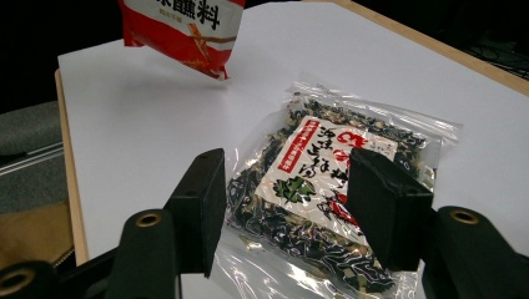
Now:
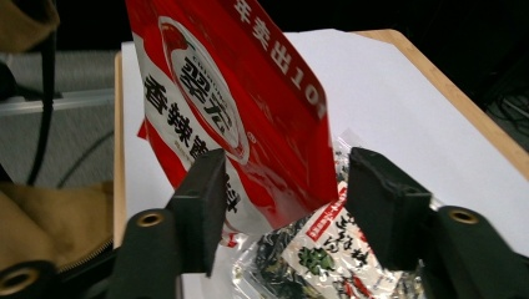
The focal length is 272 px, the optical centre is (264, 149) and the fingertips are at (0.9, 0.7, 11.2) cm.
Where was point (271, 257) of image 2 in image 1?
[244, 196]
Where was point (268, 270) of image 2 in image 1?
[244, 211]
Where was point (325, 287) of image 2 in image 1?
[309, 211]
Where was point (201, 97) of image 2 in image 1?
out of view
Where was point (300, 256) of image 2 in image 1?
[275, 189]
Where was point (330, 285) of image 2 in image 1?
[314, 209]
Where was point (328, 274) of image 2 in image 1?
[310, 199]
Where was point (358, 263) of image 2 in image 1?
[340, 181]
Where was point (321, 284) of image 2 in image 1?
[304, 210]
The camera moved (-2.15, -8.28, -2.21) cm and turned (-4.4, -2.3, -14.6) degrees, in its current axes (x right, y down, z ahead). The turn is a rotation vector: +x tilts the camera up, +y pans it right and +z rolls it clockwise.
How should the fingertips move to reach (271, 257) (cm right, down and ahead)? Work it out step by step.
In image 1: (244, 196)
Lens distortion: small
With the camera's turn undone = (244, 196) rotated by (4.4, 2.3, 14.6) degrees = (247, 170)
Disparity in y = 170 - 257 = -87 px
Pixels from centre = 170 - 149 = 21 px
Depth = (focal length · move down - pixels from centre · move ahead) / disparity = (272 · (-8.28) - 21 · (-2.21)) / (-87) = (-2252.16 - (-46.41)) / (-87) = -2205.75 / (-87) = 25.4 cm
Right of the camera = (x - centre x) · depth / focal length = (271 - 264) · 25.4 / 272 = 0.7 cm
Down from the camera = (y - centre y) · depth / focal length = (257 - 149) · 25.4 / 272 = 10.1 cm
From the fingertips = (right, down, depth) - fingertips = (0.7, 10.1, 25.4) - (0.9, 0.7, 11.2) = (-0.2, 9.4, 14.2) cm
Would closing now pinch that exact spot? no
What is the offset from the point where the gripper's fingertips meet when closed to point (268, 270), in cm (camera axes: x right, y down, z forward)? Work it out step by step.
In image 1: (244, 211)
Lens distortion: small
With the camera's turn undone = (244, 211) rotated by (4.4, 2.3, 14.6) degrees = (243, 184)
Disparity in y = 184 - 270 = -86 px
Pixels from centre = 184 - 149 = 35 px
Depth = (focal length · move down - pixels from centre · move ahead) / disparity = (272 · (-8.28) - 35 · (-2.21)) / (-86) = (-2252.16 - (-77.35)) / (-86) = -2174.81 / (-86) = 25.3 cm
Right of the camera = (x - centre x) · depth / focal length = (268 - 264) · 25.3 / 272 = 0.4 cm
Down from the camera = (y - centre y) · depth / focal length = (270 - 149) · 25.3 / 272 = 11.3 cm
From the fingertips = (right, down, depth) - fingertips = (0.4, 11.3, 25.3) - (0.9, 0.7, 11.2) = (-0.5, 10.6, 14.1) cm
Would closing now pinch that exact spot? no
